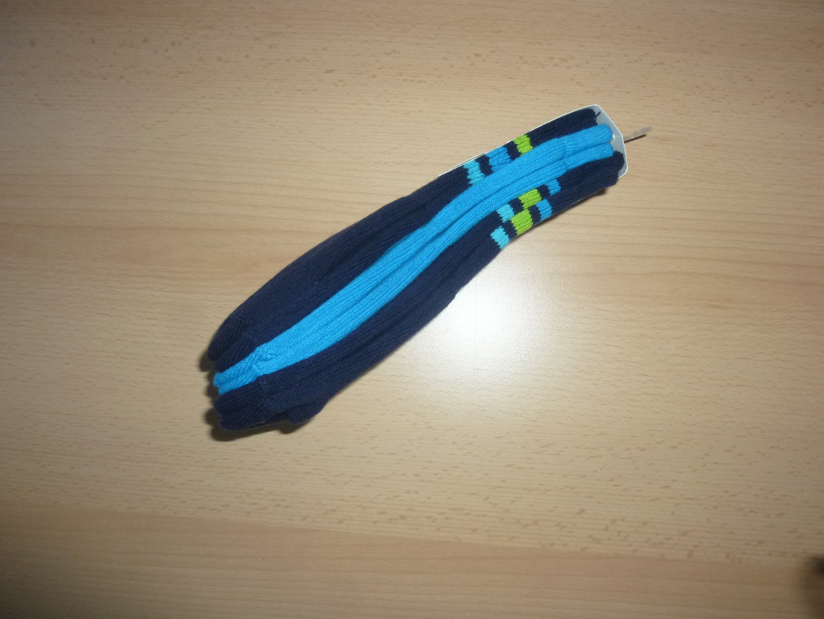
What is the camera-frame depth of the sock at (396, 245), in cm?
39.3
